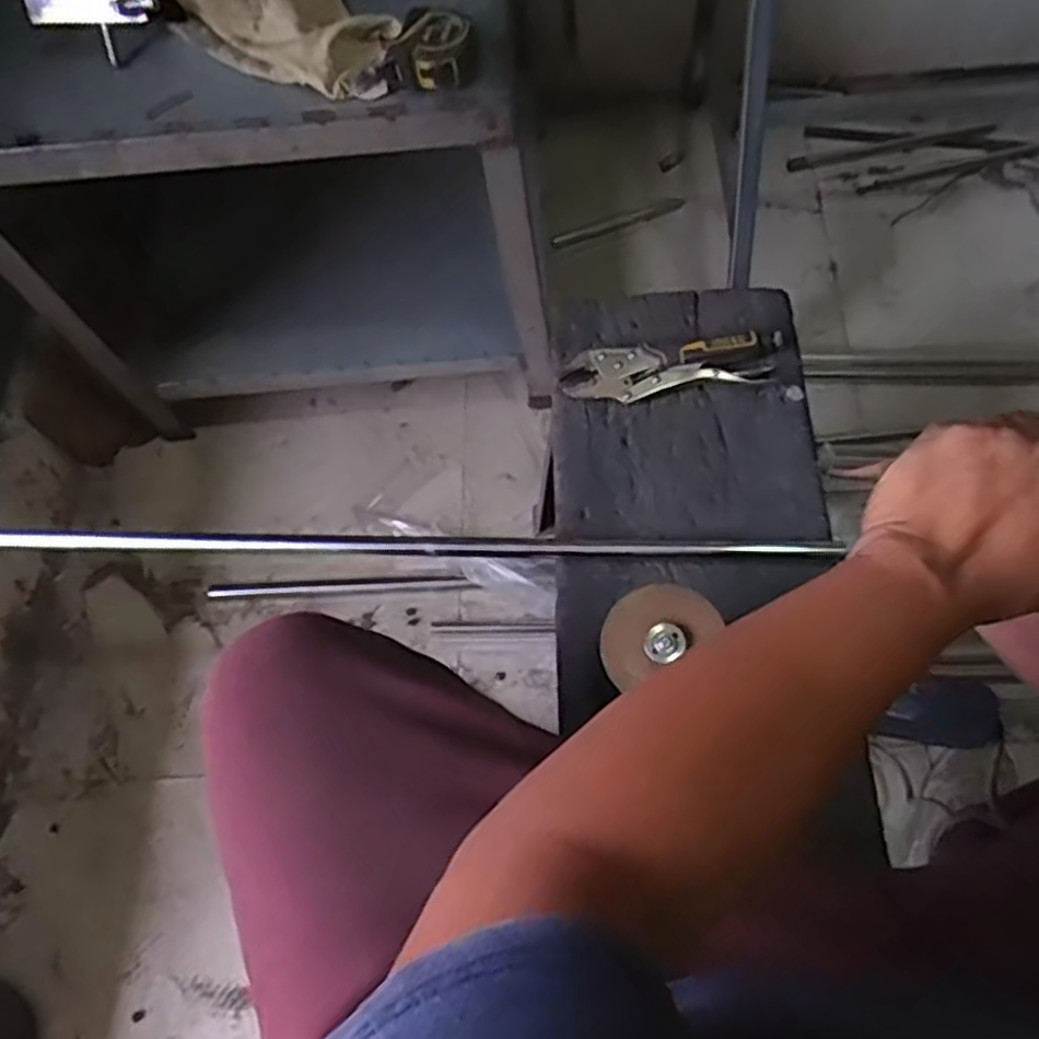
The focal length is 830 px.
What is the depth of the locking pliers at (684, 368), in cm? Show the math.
Edge pixels: (557, 382), (774, 359)
Actual size across the view ≈ 21.4 cm
Apparent size = √((774 - 557)² + (382 - 359)²) = 218 px
Distance from the camera = focal length × actual size / apparent size = 830 × 21.4 / 218 = 81.5 cm
